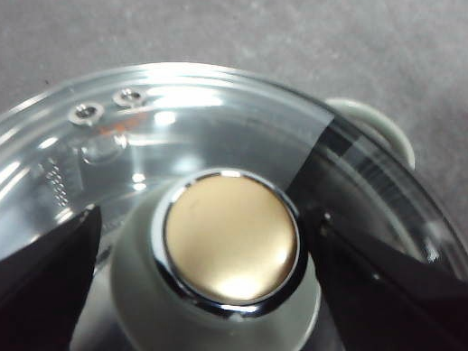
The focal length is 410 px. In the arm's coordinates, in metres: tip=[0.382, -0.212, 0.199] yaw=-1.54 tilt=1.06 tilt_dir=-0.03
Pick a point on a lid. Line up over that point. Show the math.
Lid: pixel (107, 139)
Going straight down, the gripper lands at: (203, 217)
Offset right in the picture ≈ -0.045 m
Offset up in the picture ≈ 0.072 m
Picture right, in the arm's axes = (cos(yaw), sin(yaw)) = (cos(-1.54), sin(-1.54)) = (0.031, -1.000)
Picture up, in the arm's axes = (-sin(yaw), cos(yaw)) = (1.000, 0.031)
Move = offset right × picture right + offset up × picture up = -0.045 × (0.031, -1.000) + 0.072 × (1.000, 0.031) = (0.071, 0.047) m
Target = tip + move = (0.382, -0.212) + (0.071, 0.047) = (0.453, -0.165) m
Length of the move = √(0.071² + 0.047²) = 0.085 m
Lined up before moving (within 0.02 m)? 0.085 ≥ 0.02, so no
